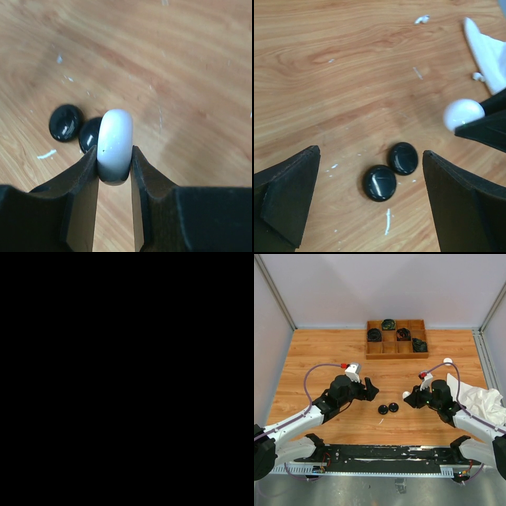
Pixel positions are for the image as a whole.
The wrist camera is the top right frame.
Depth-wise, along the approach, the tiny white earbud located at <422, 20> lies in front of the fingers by 13.2 inches.
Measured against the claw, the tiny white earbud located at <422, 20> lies right.
